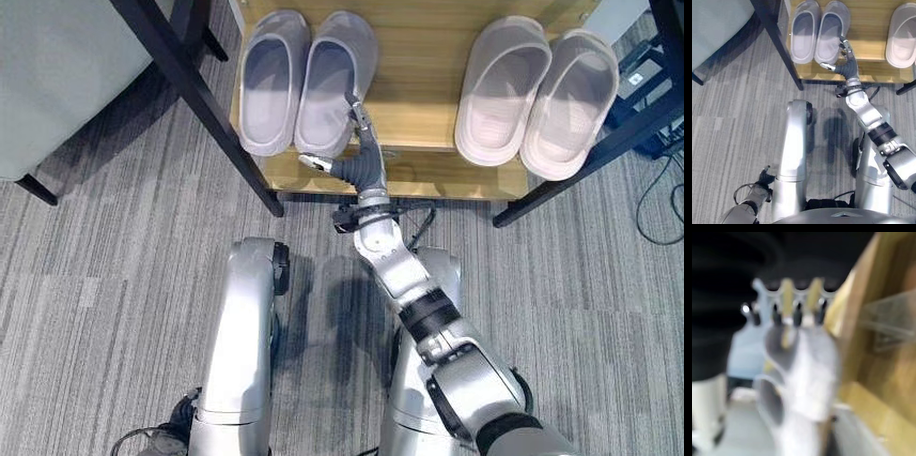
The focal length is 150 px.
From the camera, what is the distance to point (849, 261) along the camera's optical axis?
0.240ft

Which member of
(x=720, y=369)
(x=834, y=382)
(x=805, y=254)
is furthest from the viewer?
(x=834, y=382)

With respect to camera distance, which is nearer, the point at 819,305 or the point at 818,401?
the point at 819,305

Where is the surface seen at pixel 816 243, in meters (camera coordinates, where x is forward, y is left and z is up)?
(0.061, -0.005, 0.040)

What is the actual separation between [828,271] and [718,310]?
56mm

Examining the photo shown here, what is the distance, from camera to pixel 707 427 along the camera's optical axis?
12.8 centimetres

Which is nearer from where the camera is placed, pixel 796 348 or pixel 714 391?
pixel 714 391

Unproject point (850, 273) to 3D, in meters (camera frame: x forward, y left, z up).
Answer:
(0.081, -0.024, 0.036)

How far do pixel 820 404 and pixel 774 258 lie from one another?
0.474 ft

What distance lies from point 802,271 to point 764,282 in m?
0.02

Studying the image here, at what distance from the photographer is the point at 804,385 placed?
16.1 centimetres

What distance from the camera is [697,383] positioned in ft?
0.30

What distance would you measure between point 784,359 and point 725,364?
66 millimetres

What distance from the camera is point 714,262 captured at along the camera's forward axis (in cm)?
5.0

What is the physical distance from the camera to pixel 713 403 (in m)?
0.12

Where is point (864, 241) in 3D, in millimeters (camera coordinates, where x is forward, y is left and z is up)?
(66, -25, 43)

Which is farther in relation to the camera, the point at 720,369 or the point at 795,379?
the point at 795,379

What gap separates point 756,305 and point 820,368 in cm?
9.1

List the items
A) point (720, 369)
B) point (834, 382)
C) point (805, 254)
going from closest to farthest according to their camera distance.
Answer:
point (805, 254) → point (720, 369) → point (834, 382)

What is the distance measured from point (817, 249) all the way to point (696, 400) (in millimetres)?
122

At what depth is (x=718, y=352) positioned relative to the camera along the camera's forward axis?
77mm

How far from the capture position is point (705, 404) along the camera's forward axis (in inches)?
4.16

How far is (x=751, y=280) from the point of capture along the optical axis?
0.221ft
